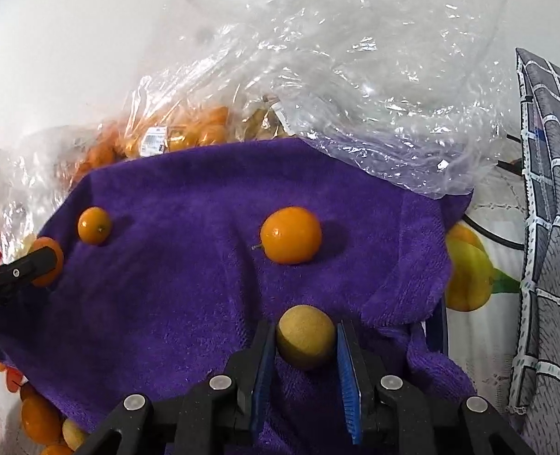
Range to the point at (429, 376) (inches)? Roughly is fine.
Around 3 in.
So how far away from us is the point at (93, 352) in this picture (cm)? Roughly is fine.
Around 15 cm.
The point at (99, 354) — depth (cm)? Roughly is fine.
Around 15 cm.
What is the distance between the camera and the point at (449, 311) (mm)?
Around 125 mm.
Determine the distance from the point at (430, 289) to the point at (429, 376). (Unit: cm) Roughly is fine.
Around 4 cm.
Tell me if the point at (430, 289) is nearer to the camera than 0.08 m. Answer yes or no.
No.
